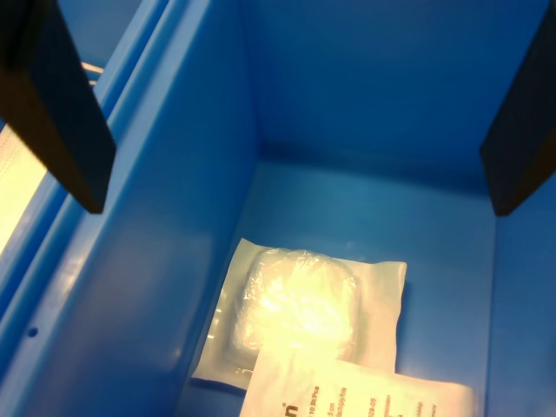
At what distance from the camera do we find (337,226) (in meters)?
0.293

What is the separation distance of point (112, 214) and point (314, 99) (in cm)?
14.6

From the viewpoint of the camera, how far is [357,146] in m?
0.301

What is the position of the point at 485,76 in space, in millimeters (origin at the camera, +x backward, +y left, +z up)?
(-240, -91, 58)

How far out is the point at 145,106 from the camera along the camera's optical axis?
0.181 metres

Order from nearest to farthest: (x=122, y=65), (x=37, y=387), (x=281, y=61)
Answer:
(x=37, y=387)
(x=122, y=65)
(x=281, y=61)

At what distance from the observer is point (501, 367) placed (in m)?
0.232

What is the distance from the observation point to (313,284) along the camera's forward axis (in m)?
0.249

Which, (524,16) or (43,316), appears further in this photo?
(524,16)

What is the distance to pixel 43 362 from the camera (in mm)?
139

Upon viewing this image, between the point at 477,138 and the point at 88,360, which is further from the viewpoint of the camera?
the point at 477,138

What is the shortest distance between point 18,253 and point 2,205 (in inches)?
6.05

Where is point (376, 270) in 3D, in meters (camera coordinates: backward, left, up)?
(-0.263, -0.047, -0.031)

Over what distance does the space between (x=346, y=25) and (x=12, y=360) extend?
0.180m

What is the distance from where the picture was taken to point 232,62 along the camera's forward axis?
0.242m

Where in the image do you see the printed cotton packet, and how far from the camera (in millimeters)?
[357, 395], 227 millimeters

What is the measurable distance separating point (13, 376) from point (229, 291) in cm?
13.7

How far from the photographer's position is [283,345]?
0.237m

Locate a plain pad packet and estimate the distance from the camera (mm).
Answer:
(300, 308), 242 mm
